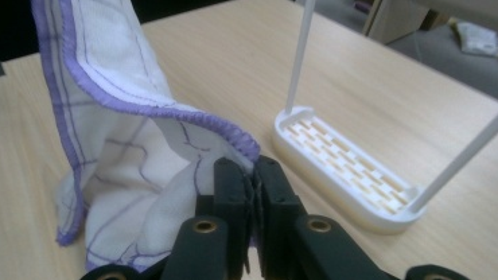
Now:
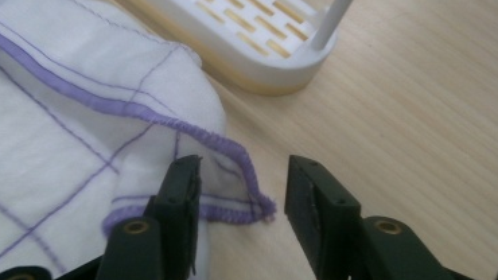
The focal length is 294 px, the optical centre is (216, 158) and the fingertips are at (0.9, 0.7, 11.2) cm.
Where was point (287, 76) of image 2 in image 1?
[391, 224]
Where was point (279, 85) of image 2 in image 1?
[385, 229]
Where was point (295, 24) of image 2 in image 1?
[396, 192]
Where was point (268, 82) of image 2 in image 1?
[378, 226]
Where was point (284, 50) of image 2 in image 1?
[390, 208]
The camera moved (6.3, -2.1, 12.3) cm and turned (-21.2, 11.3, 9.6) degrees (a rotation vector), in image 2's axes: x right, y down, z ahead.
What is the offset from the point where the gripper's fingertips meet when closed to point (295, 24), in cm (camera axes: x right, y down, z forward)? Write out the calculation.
Same point in image 1: (396, 192)
Lens distortion: small
Corrected for the turn = (396, 192) rotated by (21.2, -11.3, -9.6) degrees = (323, 59)
Parallax in y = 59 - 24 = 35 px
Pixels from centre = 59 - 158 = -99 px
Depth = (focal length * move down - pixels from centre * move ahead) / parallax = (294 * (-2.1) - (-99) * 12.3) / 35 = (-617.4 - (-1217.7)) / 35 = 600.3 / 35 = 17.2 cm
Right of the camera = (x - centre x) * depth / focal length = (295 - 216) * 17.2 / 294 = 4.6 cm
Down from the camera = (y - centre y) * depth / focal length = (24 - 158) * 17.2 / 294 = -7.8 cm
From the fingertips = (right, down, depth) - fingertips = (4.6, -7.8, 17.2) - (0.9, 0.7, 11.2) = (3.7, -8.5, 6.0) cm
Between the fingers? no
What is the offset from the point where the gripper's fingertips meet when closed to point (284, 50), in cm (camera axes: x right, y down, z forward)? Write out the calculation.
Same point in image 1: (390, 208)
Lens distortion: small, but there's too little parallax to triangulate reliably
Estimated depth: about 16.5 cm
Right of the camera = (x - centre x) * depth / focal length = (284 - 216) * 16.5 / 294 = 3.8 cm
Down from the camera = (y - centre y) * depth / focal length = (50 - 158) * 16.5 / 294 = -6.1 cm
From the fingertips = (right, down, depth) - fingertips = (3.8, -6.1, 16.5) - (0.9, 0.7, 11.2) = (2.9, -6.8, 5.3) cm
Between the fingers? no
